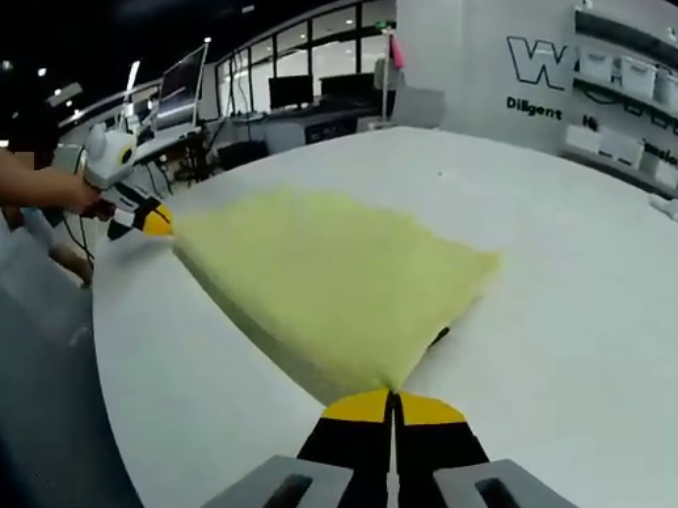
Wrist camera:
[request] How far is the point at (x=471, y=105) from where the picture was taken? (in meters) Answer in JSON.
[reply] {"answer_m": 2.11}
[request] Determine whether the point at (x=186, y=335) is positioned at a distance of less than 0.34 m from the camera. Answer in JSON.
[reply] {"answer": true}
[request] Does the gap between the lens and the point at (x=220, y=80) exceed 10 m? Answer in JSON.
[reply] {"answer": false}
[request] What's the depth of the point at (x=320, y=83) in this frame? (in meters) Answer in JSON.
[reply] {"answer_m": 3.59}
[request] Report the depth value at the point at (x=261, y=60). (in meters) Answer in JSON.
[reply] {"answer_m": 4.42}
